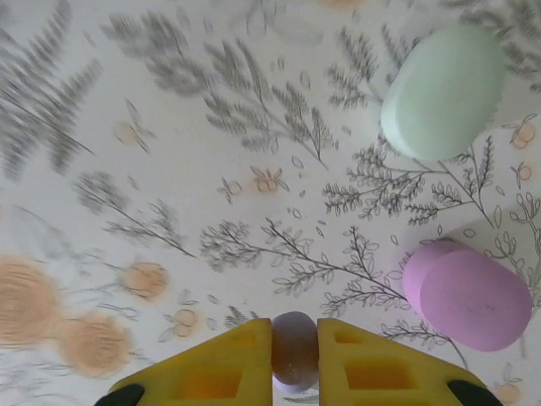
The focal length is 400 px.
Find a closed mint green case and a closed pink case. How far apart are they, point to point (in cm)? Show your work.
Closed mint green case: at (443, 89), depth ~ 15.9 cm
Closed pink case: at (468, 296), depth ~ 17.2 cm
Difference in the image plane ~ 8.9 cm
Depth difference = 17.2 - 15.9 = 1.3 cm
Straight-line distance = sqrt(difference in the image plane**2 + depth difference**2) = sqrt(8.9**2 + 1.3**2) = 9.0 cm
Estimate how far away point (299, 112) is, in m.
0.18
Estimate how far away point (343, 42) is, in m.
0.18
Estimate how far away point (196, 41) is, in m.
0.17
